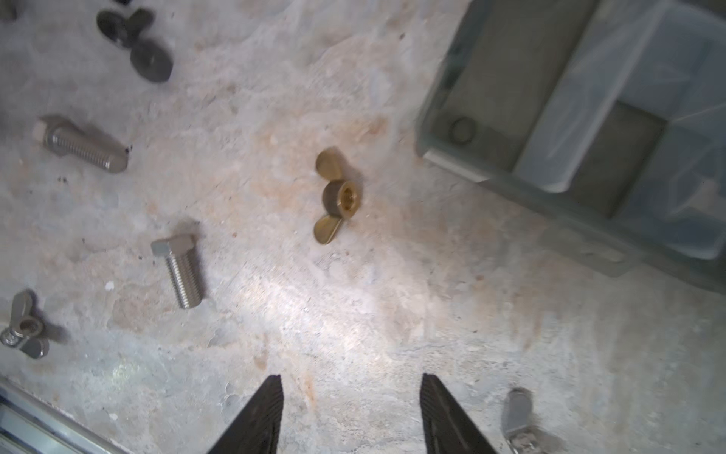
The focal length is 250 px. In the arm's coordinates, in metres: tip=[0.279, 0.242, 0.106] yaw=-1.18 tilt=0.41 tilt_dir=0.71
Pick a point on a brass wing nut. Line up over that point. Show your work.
Brass wing nut: at (336, 196)
Going straight down, the gripper lands at: (365, 306)
Gap right in the picture ≈ -0.016 m
Gap up in the picture ≈ 0.071 m
Picture right, in the arm's axes = (cos(yaw), sin(yaw)) = (cos(-1.18), sin(-1.18)) = (0.381, -0.925)
Picture up, in the arm's axes = (-sin(yaw), cos(yaw)) = (0.925, 0.381)
Move = gap right × picture right + gap up × picture up = -0.016 × (0.381, -0.925) + 0.071 × (0.925, 0.381) = (0.060, 0.042) m
Target = tip + move = (0.279, 0.242) + (0.060, 0.042) = (0.339, 0.284) m
Distance to move = √(0.060² + 0.042²) = 0.073 m
Lined up already (within 0.02 m)? 0.073 ≥ 0.02, so no
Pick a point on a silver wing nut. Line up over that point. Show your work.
Silver wing nut: at (518, 416)
Going straight down, the gripper lands at: (365, 306)
Gap right in the picture ≈ 0.106 m
Gap up in the picture ≈ -0.068 m
Picture right, in the arm's axes = (cos(yaw), sin(yaw)) = (cos(-1.18), sin(-1.18)) = (0.381, -0.925)
Picture up, in the arm's axes = (-sin(yaw), cos(yaw)) = (0.925, 0.381)
Move = gap right × picture right + gap up × picture up = 0.106 × (0.381, -0.925) + (-0.068) × (0.925, 0.381) = (-0.023, -0.124) m
Target = tip + move = (0.279, 0.242) + (-0.023, -0.124) = (0.256, 0.118) m
Distance to move = √((-0.023)² + (-0.124)²) = 0.126 m
Lined up already (within 0.02 m)? 0.126 ≥ 0.02, so no
